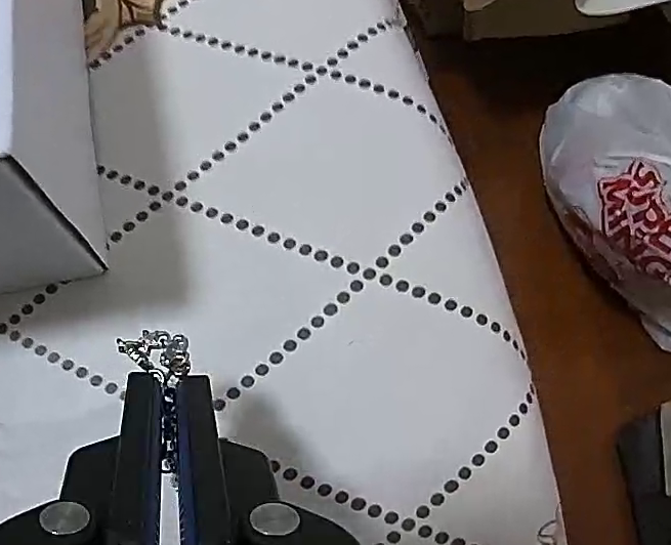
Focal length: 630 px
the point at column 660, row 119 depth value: 561 mm
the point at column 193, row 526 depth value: 82 mm
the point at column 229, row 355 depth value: 168 mm
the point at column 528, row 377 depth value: 172 mm
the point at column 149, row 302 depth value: 171 mm
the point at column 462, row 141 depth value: 698 mm
